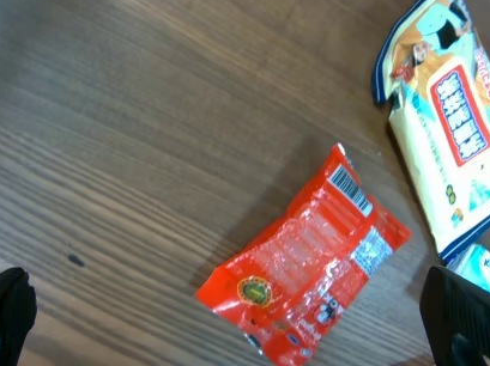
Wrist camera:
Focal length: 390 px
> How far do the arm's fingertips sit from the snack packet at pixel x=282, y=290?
The snack packet at pixel x=282, y=290 is 228 millimeters away.
